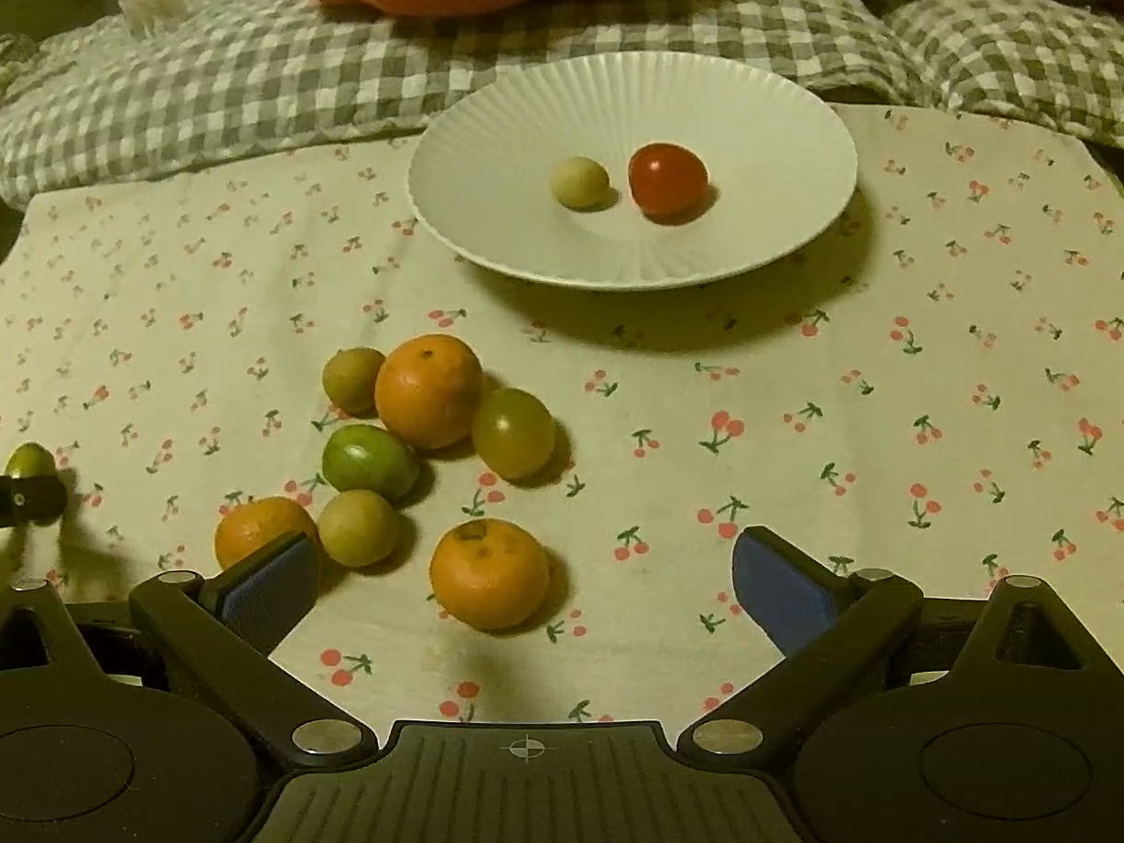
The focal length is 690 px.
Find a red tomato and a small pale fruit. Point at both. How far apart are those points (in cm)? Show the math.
Red tomato: pixel (667, 176), depth ≈ 30.8 cm
Small pale fruit: pixel (357, 523), depth ≈ 21.8 cm
Offset across the image ≈ 18.7 cm
Depth offset = 30.8 - 21.8 = 9.0 cm
Straight-line distance = sqrt(offset across the image^2 + depth offset^2) = sqrt(18.7^2 + 9.0^2) = 20.8 cm
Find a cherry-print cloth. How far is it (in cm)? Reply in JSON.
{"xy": [973, 386], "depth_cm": 23.2}
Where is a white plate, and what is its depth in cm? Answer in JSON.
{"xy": [780, 155], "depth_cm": 31.6}
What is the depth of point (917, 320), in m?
0.259
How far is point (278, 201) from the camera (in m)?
0.399
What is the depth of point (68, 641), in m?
0.064
